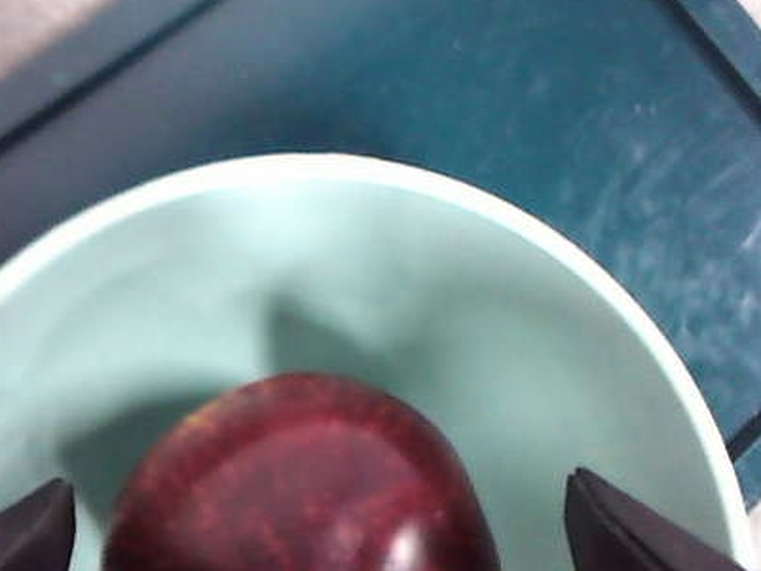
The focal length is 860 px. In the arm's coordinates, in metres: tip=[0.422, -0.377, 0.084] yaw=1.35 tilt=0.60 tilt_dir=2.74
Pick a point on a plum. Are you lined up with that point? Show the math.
Plum: pixel (308, 564)
Going straight down, the gripper lands at: (330, 498)
Offset right in the picture: about -0.004 m
Offset up in the picture: about -0.008 m
Picture right, in the arm's axes = (cos(yaw), sin(yaw)) = (cos(1.35), sin(1.35)) = (0.219, 0.976)
Picture up, in the arm's axes = (-sin(yaw), cos(yaw)) = (-0.976, 0.219)
Move = offset right * picture right + offset up * picture up = -0.004 * (0.219, 0.976) + (-0.008) * (-0.976, 0.219) = (0.007, -0.006) m
New position = tip + move = (0.422, -0.377) + (0.007, -0.006) = (0.429, -0.383) m
Length of the move = sqrt(0.007^2 + (-0.006)^2) = 0.009 m
Lined up (within 0.02 m)? 0.009 < 0.02, so yes
